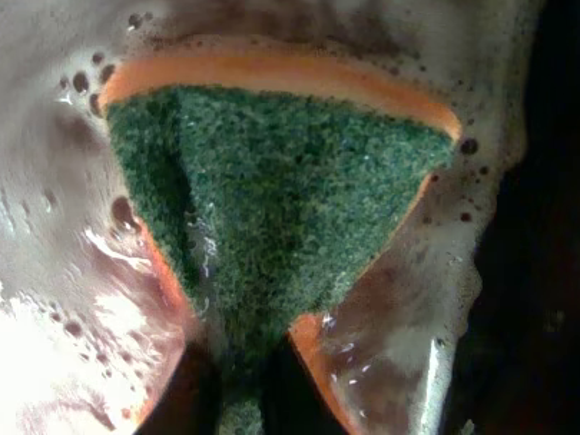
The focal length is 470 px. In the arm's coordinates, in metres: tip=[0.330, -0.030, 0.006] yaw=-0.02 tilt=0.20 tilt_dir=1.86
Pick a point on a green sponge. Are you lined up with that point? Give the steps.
Green sponge: at (275, 176)
Spot straight below the gripper: (243, 327)
Error right in the picture ~ 0.005 m
Error up in the picture ~ 0.036 m
Picture right, in the arm's axes = (cos(yaw), sin(yaw)) = (cos(-0.02), sin(-0.02)) = (1.000, -0.020)
Picture up, in the arm's axes = (-sin(yaw), cos(yaw)) = (0.020, 1.000)
Move = error right * picture right + error up * picture up = 0.005 * (1.000, -0.020) + 0.036 * (0.020, 1.000) = (0.006, 0.036) m
Target = tip + move = (0.330, -0.030) + (0.006, 0.036) = (0.336, 0.006) m
Distance to move = sqrt(0.006**2 + 0.036**2) = 0.036 m
Lined up (within 0.02 m)? 0.036 >= 0.02, so no
